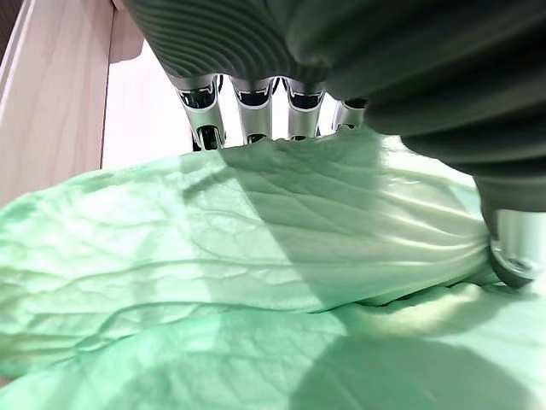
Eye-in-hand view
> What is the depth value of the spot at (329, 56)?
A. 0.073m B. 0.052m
B. 0.052m
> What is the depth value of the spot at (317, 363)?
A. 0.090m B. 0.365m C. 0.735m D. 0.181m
A. 0.090m
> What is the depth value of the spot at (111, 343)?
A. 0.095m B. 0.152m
A. 0.095m
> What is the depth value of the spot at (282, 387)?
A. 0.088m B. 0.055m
A. 0.088m
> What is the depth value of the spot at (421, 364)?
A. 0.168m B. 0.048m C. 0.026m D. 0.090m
D. 0.090m
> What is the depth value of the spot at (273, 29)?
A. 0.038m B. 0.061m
B. 0.061m
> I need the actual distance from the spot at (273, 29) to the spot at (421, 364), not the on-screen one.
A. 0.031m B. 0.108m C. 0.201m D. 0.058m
B. 0.108m
